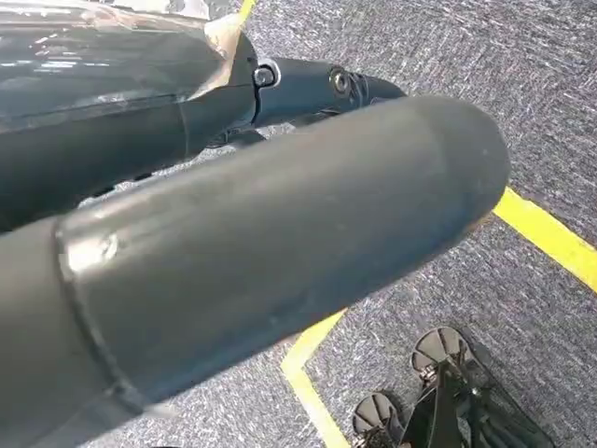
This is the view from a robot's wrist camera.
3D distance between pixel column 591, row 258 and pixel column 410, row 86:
32.2 cm
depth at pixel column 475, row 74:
49.2 cm
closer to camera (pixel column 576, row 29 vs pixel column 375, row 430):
pixel column 576, row 29
